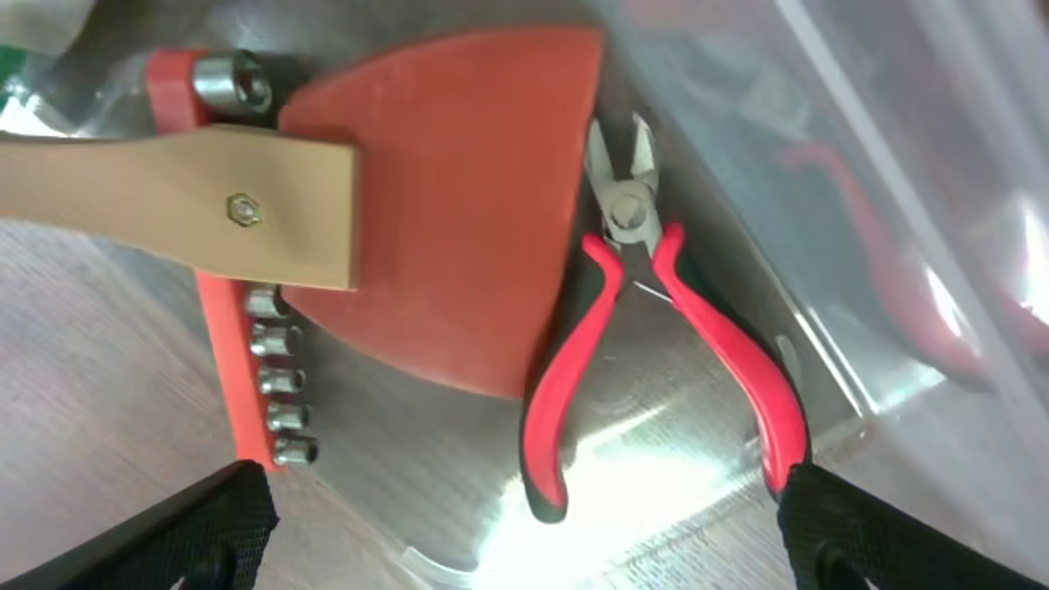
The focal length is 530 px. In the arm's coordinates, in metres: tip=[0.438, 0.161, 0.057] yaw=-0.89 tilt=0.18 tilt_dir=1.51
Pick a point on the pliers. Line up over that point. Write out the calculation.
Pliers: at (631, 223)
Spot straight below the gripper: (542, 376)
Offset right in the picture ≈ 0.020 m
Offset up in the picture ≈ 0.039 m
Picture right, in the arm's axes = (cos(yaw), sin(yaw)) = (cos(-0.89), sin(-0.89)) = (0.629, -0.777)
Picture up, in the arm's axes = (-sin(yaw), cos(yaw)) = (0.777, 0.629)
Move = offset right · picture right + offset up · picture up = 0.020 · (0.629, -0.777) + 0.039 · (0.777, 0.629) = (0.043, 0.009) m
Target = tip + move = (0.438, 0.161) + (0.043, 0.009) = (0.481, 0.170) m
Distance to move = √(0.043² + 0.009²) = 0.044 m
Lined up before the move (within 0.02 m)? 0.044 ≥ 0.02, so no
